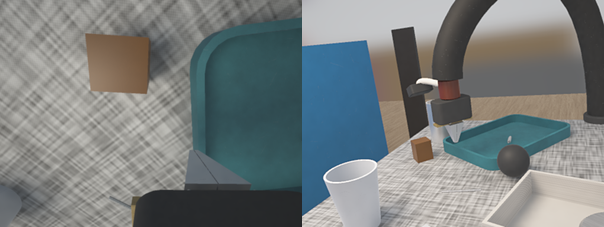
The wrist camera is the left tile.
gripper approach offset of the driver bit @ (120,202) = 43 mm.
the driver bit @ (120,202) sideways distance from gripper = 84 mm left.
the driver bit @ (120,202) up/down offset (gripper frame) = 116 mm down.
